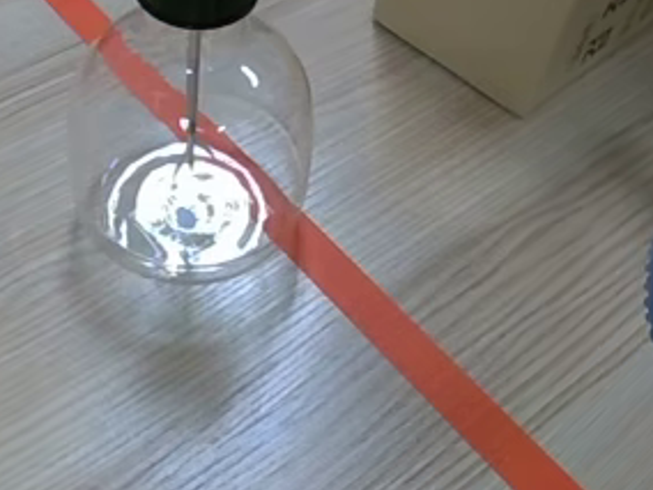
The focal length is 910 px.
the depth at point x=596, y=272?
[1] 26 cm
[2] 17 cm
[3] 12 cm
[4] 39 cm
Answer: 4
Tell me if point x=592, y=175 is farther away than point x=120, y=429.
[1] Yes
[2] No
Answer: 1
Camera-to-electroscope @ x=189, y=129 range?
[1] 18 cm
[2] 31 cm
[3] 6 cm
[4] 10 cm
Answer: 2
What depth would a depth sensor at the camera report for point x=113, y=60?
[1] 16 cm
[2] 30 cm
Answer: 2
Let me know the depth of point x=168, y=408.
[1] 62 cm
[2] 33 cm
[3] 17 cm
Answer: 2
